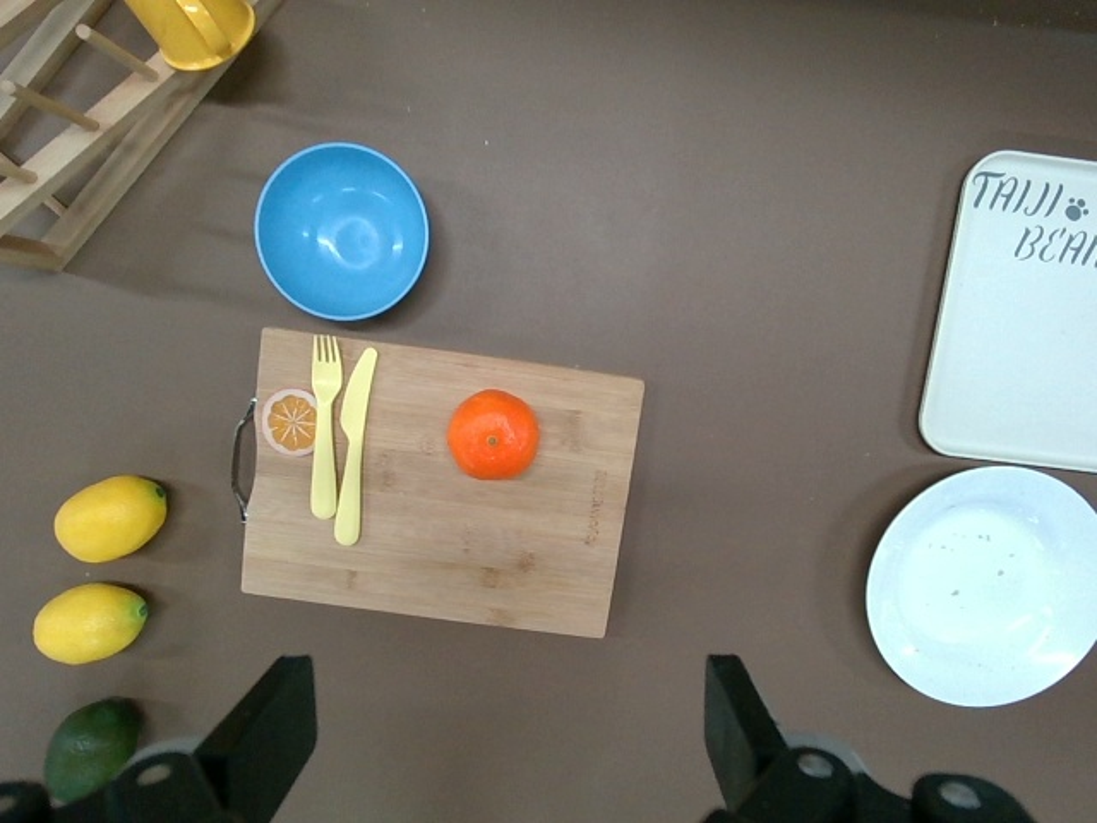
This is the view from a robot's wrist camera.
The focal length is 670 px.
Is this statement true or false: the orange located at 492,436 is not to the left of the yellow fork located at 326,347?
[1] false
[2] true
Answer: 2
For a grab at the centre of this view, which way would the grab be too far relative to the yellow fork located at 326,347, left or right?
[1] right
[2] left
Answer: 1
